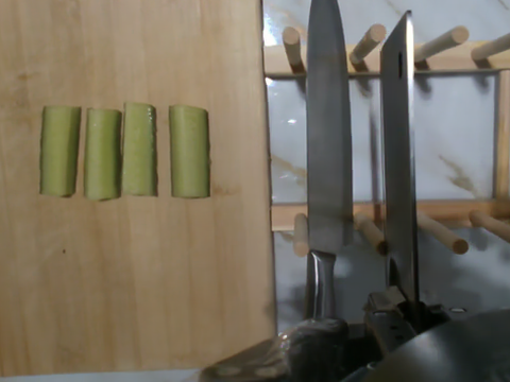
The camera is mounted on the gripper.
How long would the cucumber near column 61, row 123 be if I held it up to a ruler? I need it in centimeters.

around 6 centimeters

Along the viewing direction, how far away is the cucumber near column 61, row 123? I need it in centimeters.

It's about 32 centimeters away.

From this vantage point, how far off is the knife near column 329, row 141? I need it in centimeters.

Roughly 32 centimeters.

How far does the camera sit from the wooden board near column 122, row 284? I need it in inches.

It's about 14 inches away.

